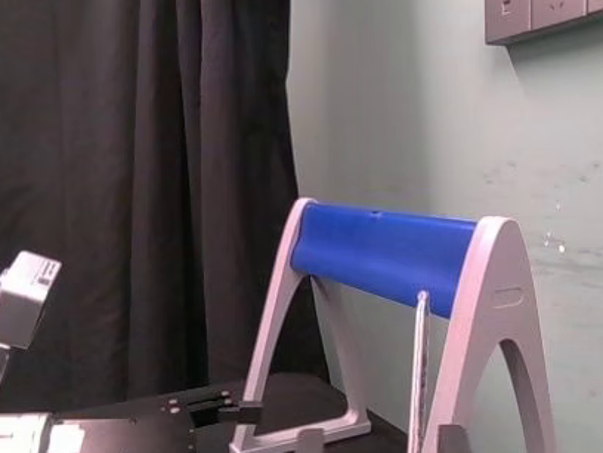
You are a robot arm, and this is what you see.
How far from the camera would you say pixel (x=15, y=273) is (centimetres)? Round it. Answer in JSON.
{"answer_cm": 34}
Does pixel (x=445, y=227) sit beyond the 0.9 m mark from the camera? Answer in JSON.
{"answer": false}
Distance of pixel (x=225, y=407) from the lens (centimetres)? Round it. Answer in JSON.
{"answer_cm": 45}
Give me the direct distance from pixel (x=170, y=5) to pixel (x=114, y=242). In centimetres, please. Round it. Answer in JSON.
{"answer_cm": 47}
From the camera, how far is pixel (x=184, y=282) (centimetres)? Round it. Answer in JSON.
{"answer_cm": 116}
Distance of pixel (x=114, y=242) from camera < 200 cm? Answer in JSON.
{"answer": true}
